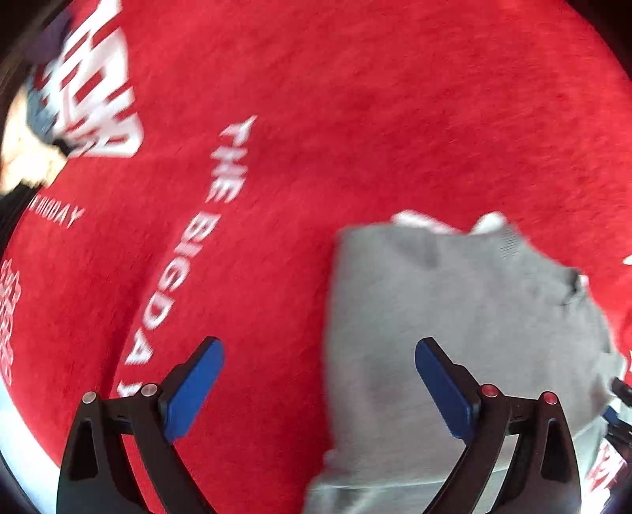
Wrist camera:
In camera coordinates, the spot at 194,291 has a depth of 0.173m.
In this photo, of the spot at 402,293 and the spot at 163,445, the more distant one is the spot at 402,293.
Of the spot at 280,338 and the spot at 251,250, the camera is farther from the spot at 251,250.
